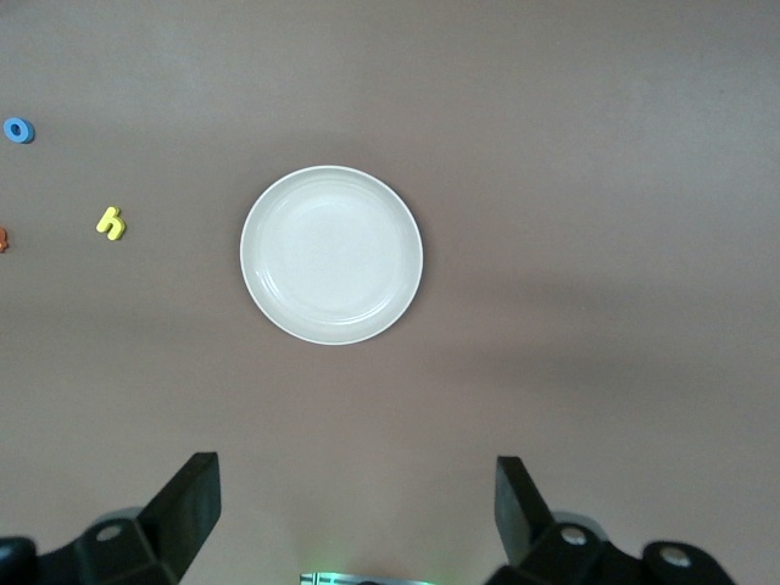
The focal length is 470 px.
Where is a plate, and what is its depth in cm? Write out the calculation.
Location: (332, 243)
Edges: (240, 255), (422, 255)
Size in pixels = 422 - 240 = 182 px
Real size ≈ 19.9 cm
Distance = focal length × real size / size in pixels = 470 × 19.9 / 182 = 51.4 cm
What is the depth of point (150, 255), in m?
0.54
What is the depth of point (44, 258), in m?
0.54
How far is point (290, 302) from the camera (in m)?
0.55
